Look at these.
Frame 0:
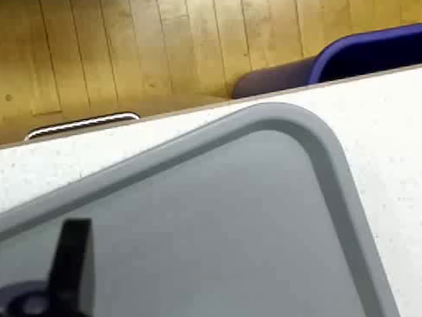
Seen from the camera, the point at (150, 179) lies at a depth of 0.439 meters.
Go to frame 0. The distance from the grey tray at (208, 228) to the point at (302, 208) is 0.072 meters.
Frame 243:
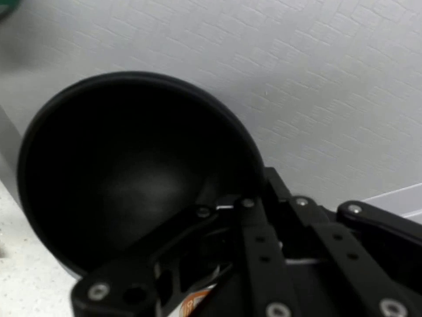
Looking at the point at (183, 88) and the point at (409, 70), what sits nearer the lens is the point at (183, 88).
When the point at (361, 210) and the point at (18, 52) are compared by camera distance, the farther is the point at (18, 52).
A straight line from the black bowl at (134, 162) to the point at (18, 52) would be 0.095 meters long.
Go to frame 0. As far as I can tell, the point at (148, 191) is 0.439 meters from the camera.
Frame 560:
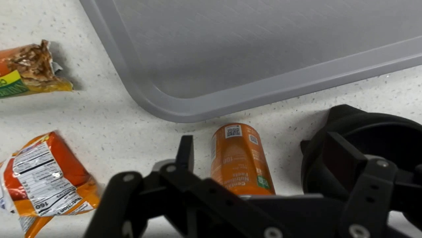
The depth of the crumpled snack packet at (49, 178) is 0.266 meters.
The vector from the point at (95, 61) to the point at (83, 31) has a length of 0.028 meters.
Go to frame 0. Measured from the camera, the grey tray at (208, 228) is 0.454 meters away.
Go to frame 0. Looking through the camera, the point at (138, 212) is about 0.439 meters away.
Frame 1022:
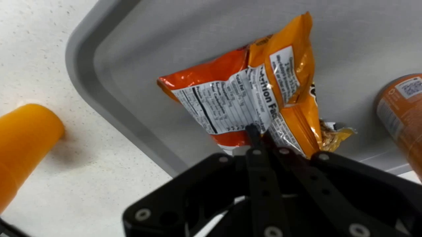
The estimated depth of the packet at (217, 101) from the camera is 0.158 meters.
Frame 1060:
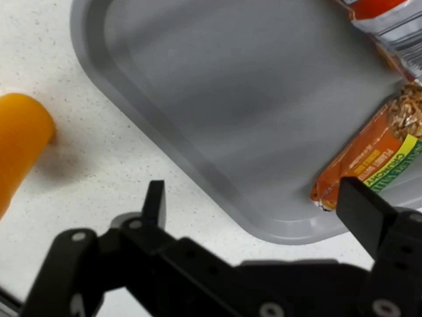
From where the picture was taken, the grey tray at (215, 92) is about 0.258 meters away.
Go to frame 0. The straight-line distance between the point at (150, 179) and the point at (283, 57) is 0.986 meters.
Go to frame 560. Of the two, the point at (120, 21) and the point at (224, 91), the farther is the point at (224, 91).
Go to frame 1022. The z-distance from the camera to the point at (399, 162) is 0.247 meters.
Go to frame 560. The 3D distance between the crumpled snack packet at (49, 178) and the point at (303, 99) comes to 0.290 meters.
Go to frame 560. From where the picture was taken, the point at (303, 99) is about 0.254 meters away.
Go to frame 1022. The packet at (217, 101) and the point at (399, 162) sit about 0.217 meters from each other.
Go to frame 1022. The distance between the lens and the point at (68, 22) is 0.228 meters.
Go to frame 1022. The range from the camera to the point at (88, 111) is 0.288 meters.
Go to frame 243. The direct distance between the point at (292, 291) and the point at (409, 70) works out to 0.171 meters.
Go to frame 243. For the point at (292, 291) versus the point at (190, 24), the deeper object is the point at (190, 24).
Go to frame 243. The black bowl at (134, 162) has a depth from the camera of 0.188 meters.
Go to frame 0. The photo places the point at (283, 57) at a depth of 1.377 meters.
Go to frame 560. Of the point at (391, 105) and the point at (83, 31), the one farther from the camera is the point at (391, 105).
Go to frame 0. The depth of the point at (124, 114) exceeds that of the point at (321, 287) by 0.807 meters.
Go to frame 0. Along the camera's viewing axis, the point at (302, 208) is 0.470 meters out.
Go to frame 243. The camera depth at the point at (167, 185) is 0.196 meters.
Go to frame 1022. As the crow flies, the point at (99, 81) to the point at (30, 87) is 0.095 meters.
